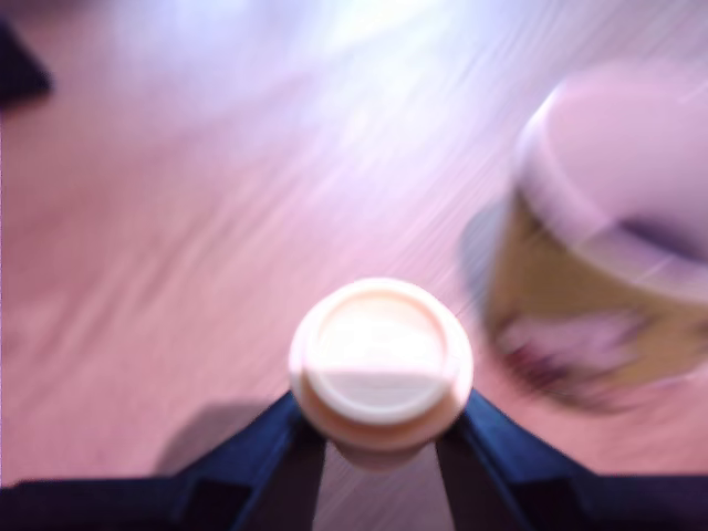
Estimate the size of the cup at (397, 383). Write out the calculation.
True size ≈ 3.2 cm
Opposite edges: (317, 304), (444, 430)
Apparent size = √((444 - 317)² + (430 - 304)²) = 179 px
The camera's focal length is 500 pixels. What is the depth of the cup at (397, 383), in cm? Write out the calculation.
Depth = focal length × true size / apparent size = 500 × 3.2 / 179 = 8.9 cm
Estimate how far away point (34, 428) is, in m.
0.166
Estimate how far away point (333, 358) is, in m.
0.090
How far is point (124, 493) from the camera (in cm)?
5.7
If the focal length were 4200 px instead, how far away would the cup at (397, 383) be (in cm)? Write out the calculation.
Depth = focal length × true size / apparent size = 4200 × 3.2 / 179 = 75.1 cm
